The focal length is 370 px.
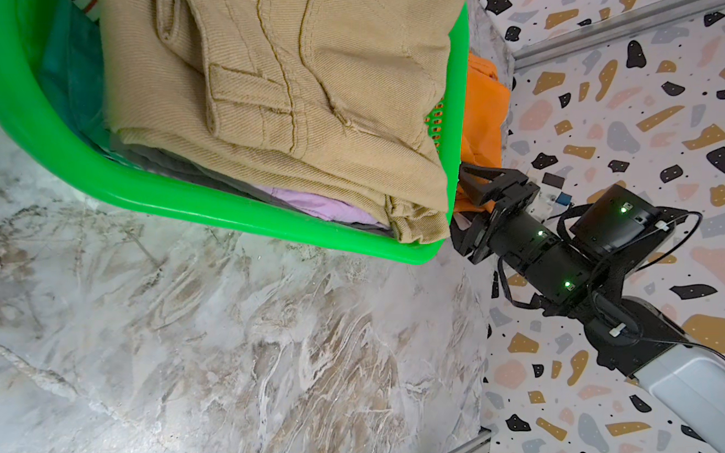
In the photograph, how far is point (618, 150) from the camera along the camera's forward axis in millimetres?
776

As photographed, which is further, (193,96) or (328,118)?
(328,118)

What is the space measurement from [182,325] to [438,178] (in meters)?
0.23

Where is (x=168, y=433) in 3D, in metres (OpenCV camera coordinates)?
(-0.145, 0.145, 0.242)

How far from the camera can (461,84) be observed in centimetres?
40.2

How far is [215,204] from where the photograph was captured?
18.0cm

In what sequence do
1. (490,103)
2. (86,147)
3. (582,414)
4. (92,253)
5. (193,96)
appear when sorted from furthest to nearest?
(582,414) > (490,103) > (92,253) > (193,96) > (86,147)

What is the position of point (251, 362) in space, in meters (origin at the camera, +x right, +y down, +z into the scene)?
(-0.099, 0.113, 0.305)

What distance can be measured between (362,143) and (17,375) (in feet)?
0.81

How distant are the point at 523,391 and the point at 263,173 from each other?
0.76 m

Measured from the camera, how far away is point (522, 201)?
0.48m

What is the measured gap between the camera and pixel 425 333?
1.850 feet

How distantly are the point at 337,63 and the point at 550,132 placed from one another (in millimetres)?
682

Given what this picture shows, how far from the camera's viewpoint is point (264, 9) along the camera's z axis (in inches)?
9.01

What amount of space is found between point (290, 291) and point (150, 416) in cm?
15.6

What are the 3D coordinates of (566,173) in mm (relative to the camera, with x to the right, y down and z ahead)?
(379, -88, 816)

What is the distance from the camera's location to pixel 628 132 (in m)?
0.77

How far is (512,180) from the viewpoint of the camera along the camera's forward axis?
0.50m

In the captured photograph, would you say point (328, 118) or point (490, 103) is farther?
point (490, 103)

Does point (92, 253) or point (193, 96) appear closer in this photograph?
point (193, 96)

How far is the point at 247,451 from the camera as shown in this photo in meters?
0.30

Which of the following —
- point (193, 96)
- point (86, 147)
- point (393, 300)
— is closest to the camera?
point (86, 147)

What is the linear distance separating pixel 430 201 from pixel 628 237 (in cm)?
21.4
